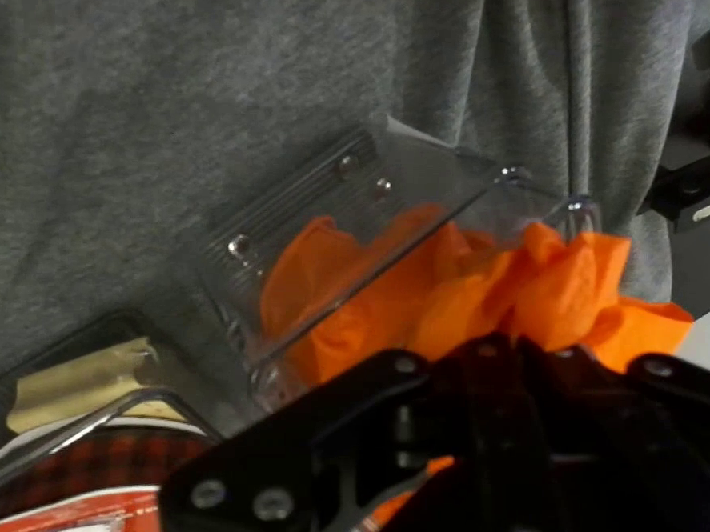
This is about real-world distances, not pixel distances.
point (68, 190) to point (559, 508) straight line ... 17.6 centimeters.
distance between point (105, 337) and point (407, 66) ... 14.9 centimeters.
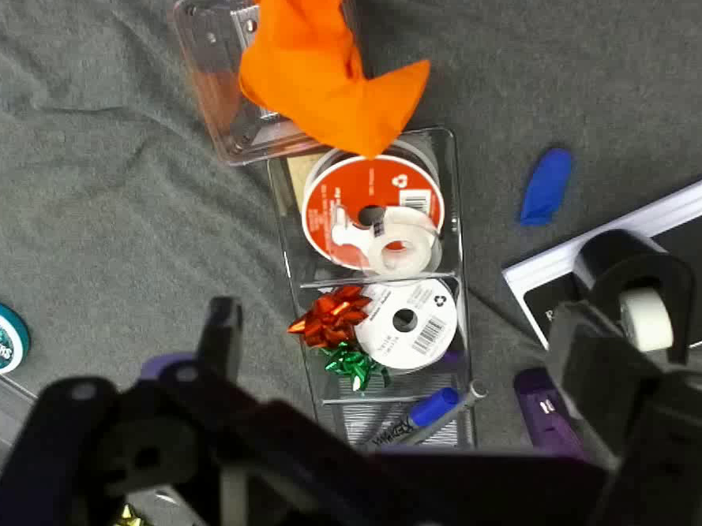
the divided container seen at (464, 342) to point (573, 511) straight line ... 41.8 centimeters.
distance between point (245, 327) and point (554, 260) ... 27.0 centimeters.
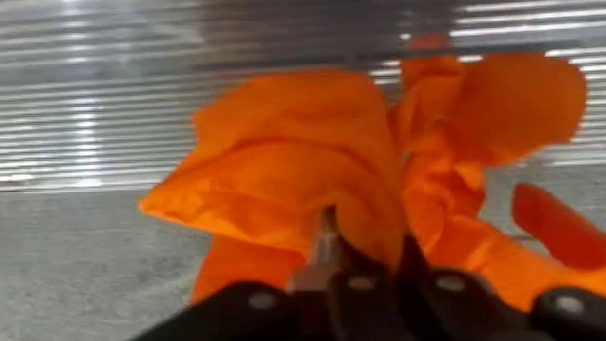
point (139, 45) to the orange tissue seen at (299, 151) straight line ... 6.3 centimeters.
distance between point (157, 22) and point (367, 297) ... 10.0 centimeters.
